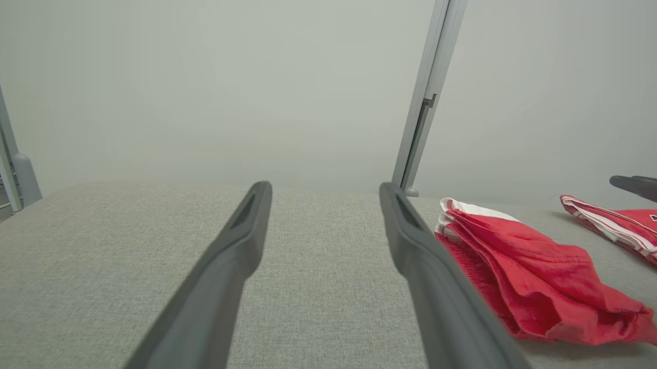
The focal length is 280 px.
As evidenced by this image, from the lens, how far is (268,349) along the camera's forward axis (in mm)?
220

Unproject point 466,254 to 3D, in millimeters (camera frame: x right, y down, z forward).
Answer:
(141, 72, 292)

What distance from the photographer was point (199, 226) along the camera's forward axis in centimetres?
34.3

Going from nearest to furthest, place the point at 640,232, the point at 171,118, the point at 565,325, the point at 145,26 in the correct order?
the point at 565,325
the point at 640,232
the point at 145,26
the point at 171,118

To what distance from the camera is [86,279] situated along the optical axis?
0.845 ft

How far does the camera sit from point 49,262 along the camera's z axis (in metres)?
0.271

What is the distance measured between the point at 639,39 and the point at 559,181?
39.9cm

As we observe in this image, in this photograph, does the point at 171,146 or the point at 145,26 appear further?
the point at 171,146

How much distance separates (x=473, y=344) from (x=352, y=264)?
259mm

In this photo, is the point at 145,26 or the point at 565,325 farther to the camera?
the point at 145,26

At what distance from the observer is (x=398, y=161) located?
2.490 ft

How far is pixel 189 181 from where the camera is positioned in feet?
2.486

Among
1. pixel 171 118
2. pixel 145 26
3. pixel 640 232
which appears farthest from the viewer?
pixel 171 118

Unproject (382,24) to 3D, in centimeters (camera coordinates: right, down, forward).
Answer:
(11.9, -35.6, 60.6)

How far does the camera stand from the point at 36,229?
0.315m

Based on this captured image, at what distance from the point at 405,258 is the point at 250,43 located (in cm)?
66.0

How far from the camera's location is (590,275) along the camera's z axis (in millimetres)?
231

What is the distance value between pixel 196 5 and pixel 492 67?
0.685 meters

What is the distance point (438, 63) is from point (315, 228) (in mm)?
528

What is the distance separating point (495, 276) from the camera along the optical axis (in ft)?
0.827

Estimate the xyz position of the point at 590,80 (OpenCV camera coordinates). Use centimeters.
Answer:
(66.3, -26.4, 67.1)

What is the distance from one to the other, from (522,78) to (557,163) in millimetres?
285

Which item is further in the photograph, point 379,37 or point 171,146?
point 171,146
